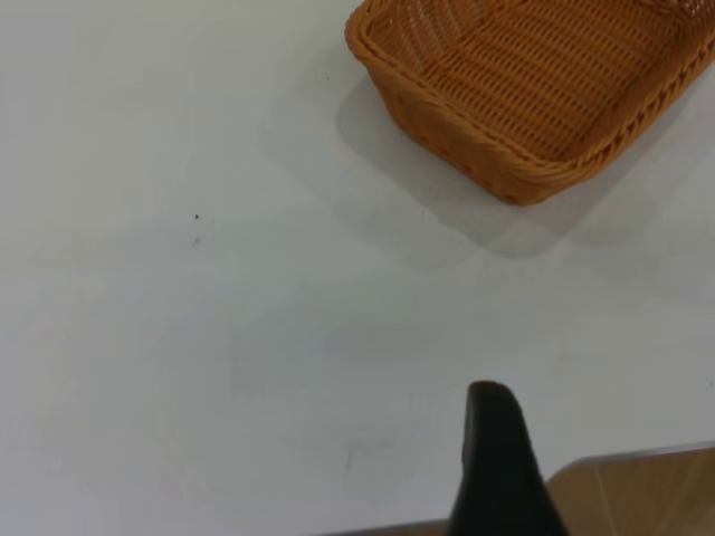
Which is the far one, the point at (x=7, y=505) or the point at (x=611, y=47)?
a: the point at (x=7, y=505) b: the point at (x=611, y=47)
b
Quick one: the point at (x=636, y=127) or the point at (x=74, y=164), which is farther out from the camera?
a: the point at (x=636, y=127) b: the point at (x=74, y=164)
b
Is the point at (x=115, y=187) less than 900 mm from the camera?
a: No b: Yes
b
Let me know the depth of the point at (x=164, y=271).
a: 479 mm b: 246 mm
a
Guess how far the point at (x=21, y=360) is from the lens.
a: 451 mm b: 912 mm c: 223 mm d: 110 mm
a
